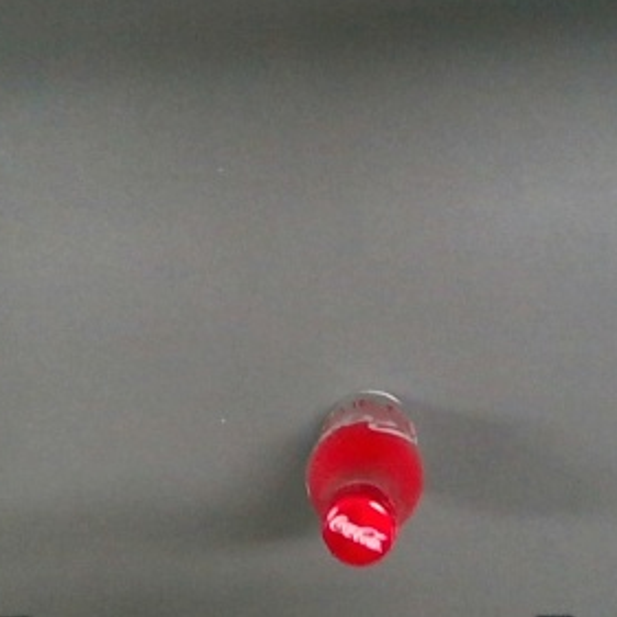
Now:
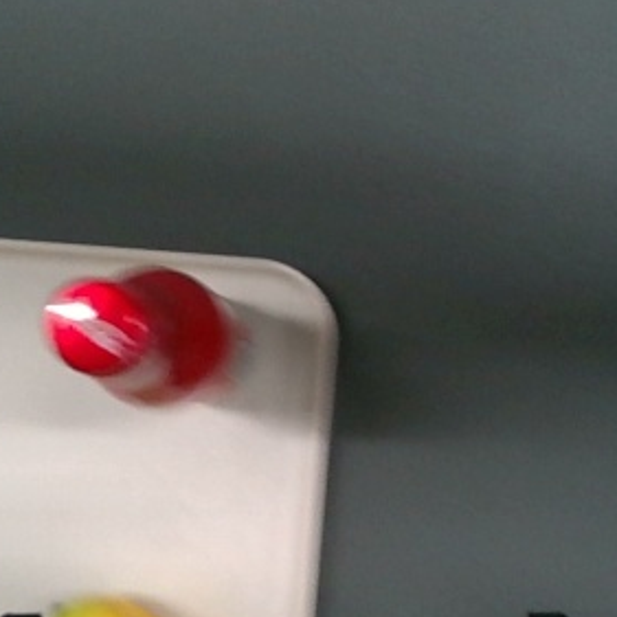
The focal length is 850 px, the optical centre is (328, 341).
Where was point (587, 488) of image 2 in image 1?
[165, 185]
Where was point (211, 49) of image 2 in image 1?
out of view
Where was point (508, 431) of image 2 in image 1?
[91, 145]
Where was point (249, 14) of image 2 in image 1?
out of view
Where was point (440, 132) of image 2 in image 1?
out of view
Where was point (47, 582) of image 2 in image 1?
out of view
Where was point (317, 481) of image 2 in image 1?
out of view
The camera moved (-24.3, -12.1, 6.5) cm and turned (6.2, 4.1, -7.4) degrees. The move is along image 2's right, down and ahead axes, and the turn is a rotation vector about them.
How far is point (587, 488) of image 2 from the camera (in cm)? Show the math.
Match in image 1: (165, 185)
Lens distortion: small
Corrected for the turn = (165, 185) rotated by (-6.2, -4.1, 7.4) degrees = (120, 253)
Parallax in x = 120 − 587 = -467 px
Pixels from centre = 120 − 328 = -208 px
Depth = (focal length × move right − pixels from centre × move ahead) ÷ parallax = (850 × (-24.3) − (-208) × 6.5) ÷ (-467) = (-20655 − (-1352)) ÷ (-467) = -19303 ÷ (-467) = 41.3 cm
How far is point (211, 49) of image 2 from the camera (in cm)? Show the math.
Match in image 1: out of view, so can't triangulate
Depth by eye ≈ 41.8 cm
